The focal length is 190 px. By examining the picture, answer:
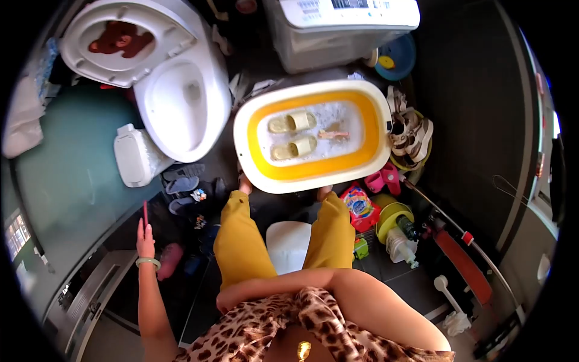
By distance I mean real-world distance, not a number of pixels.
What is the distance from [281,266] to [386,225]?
687 millimetres

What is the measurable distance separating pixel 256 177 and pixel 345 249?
53.0 centimetres

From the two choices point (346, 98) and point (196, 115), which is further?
point (346, 98)

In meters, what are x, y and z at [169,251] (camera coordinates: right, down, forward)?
(-0.904, 0.575, 1.208)

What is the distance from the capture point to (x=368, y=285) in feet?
0.767

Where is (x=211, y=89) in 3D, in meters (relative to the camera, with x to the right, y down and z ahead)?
(-0.247, -0.318, 0.562)

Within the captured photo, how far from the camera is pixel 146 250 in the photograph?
0.373 m

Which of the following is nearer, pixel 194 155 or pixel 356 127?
pixel 194 155

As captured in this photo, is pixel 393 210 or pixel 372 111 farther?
pixel 393 210

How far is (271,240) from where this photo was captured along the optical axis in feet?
3.457

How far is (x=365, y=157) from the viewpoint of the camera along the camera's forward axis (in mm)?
895

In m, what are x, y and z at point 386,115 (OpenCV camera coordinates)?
(0.509, -0.312, 0.754)

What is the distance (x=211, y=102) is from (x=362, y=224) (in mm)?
991

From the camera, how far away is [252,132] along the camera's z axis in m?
0.874

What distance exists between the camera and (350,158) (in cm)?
89.1

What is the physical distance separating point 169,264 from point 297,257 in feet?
3.189

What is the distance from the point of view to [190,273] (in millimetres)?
1128

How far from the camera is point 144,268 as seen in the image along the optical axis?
332mm

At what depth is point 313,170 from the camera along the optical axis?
2.923 feet

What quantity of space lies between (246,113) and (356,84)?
534mm

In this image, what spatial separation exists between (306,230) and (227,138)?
738 mm
